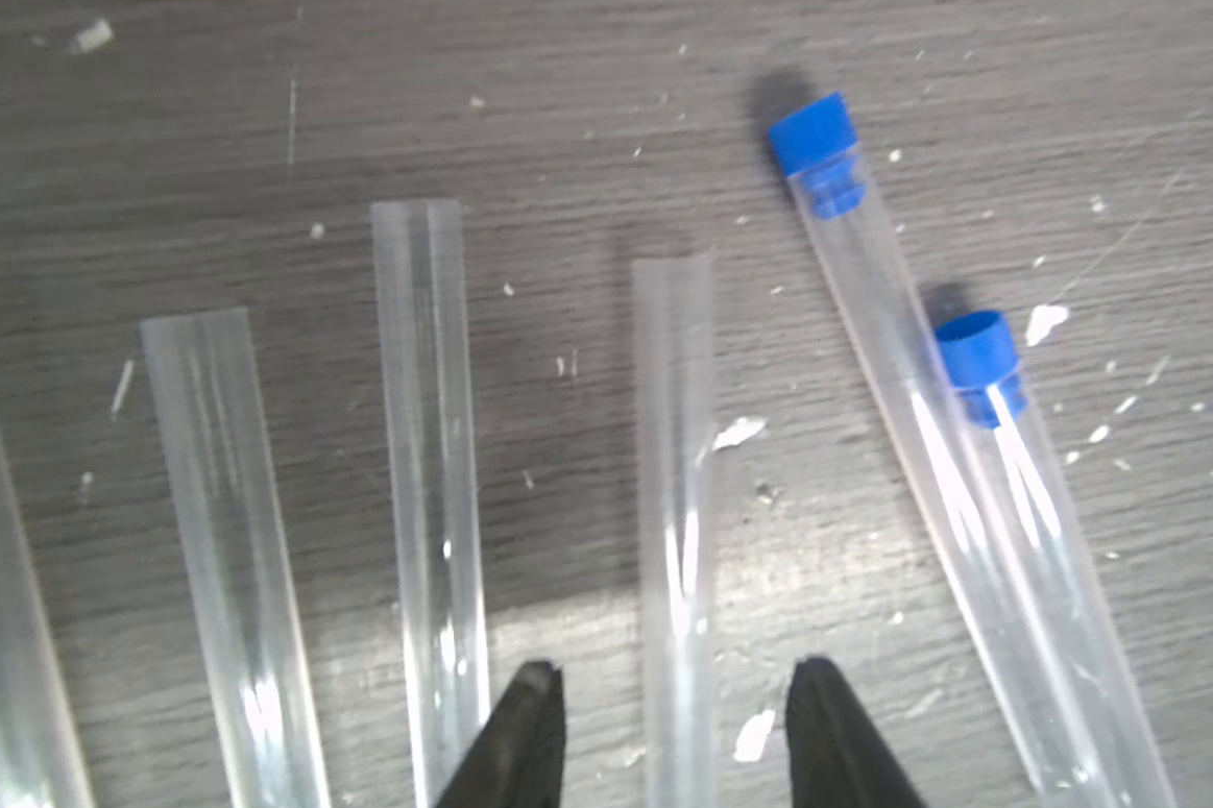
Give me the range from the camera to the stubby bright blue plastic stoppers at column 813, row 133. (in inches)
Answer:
About 5.3 inches
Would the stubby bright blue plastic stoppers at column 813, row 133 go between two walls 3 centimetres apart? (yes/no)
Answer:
Yes
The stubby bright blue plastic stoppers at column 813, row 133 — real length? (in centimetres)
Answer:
About 2.1 centimetres
